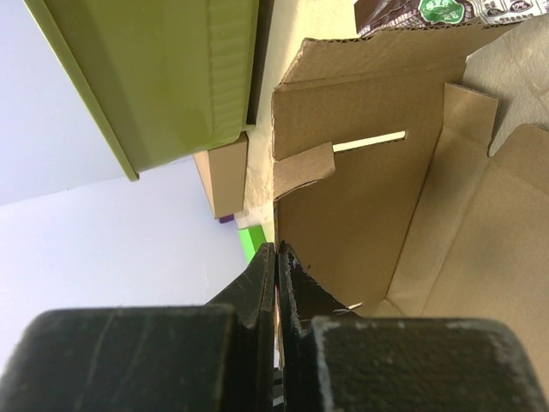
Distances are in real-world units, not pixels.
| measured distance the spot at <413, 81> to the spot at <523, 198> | 6 cm |
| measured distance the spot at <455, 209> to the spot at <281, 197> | 9 cm |
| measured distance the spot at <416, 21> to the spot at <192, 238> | 82 cm |
